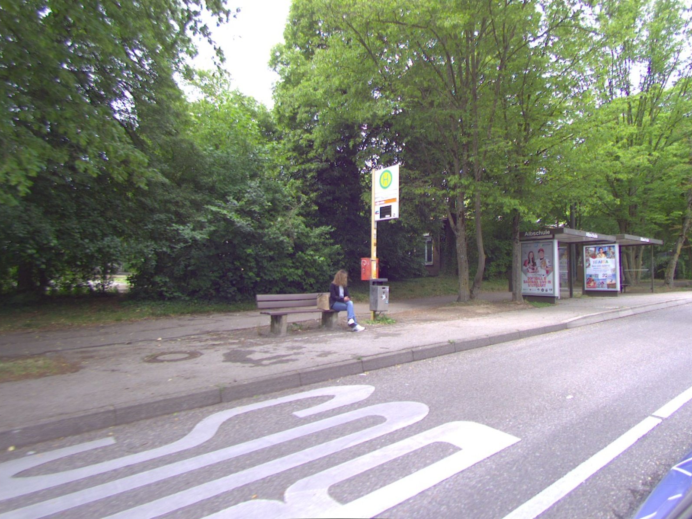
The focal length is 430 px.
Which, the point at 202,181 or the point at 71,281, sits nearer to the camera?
the point at 71,281

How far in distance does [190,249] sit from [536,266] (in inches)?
480

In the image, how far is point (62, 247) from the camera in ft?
35.1

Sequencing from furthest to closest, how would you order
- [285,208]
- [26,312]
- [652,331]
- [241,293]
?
[285,208], [241,293], [26,312], [652,331]

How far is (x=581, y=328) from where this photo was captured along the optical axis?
9363mm

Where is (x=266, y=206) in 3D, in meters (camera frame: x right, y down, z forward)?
(-2.81, -1.81, 15.15)

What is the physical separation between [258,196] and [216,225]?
73.1 inches

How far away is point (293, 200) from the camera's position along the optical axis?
16.3m

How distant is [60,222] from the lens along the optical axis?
11.1 metres

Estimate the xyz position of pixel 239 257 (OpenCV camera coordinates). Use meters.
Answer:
(-3.42, -0.05, 13.71)

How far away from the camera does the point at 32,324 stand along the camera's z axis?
32.7 ft

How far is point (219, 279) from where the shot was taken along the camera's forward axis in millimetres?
13427

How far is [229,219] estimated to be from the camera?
13.4m

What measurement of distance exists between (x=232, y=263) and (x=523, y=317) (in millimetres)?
8864

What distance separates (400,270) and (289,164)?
303 inches

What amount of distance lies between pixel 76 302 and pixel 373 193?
374 inches

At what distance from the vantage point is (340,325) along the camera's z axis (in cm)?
917

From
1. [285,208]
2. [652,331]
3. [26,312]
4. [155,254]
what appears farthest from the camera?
[285,208]

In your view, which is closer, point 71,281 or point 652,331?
point 652,331

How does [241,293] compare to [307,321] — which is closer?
[307,321]

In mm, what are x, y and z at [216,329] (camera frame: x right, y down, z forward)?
(-2741, 1427, 9100)

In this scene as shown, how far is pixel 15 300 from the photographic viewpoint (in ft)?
38.2

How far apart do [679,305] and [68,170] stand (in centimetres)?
1818
